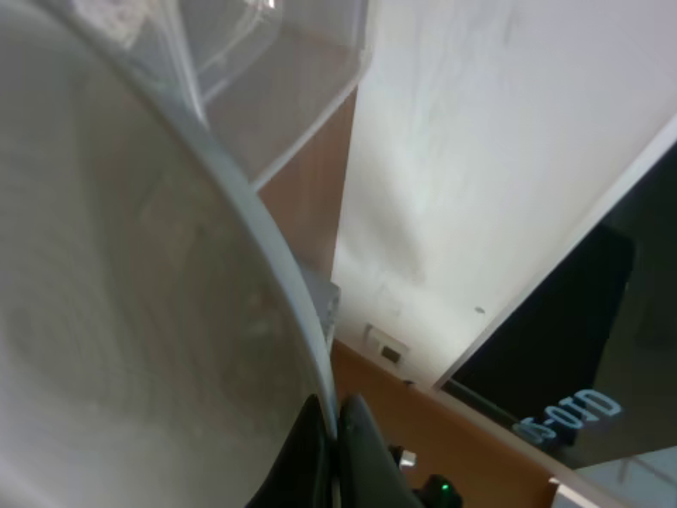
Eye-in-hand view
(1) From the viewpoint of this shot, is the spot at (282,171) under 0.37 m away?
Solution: no
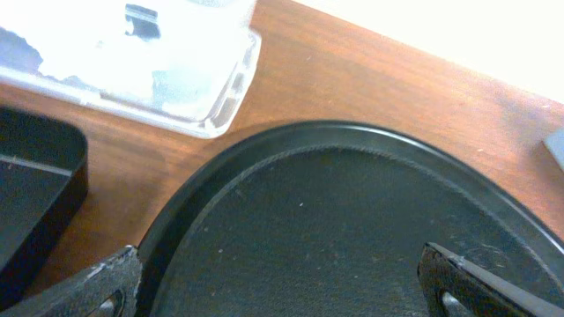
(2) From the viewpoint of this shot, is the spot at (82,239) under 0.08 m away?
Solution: no
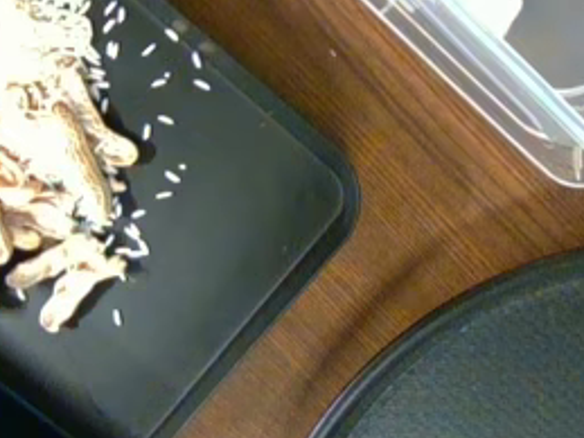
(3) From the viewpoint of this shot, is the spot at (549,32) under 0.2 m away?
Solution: no
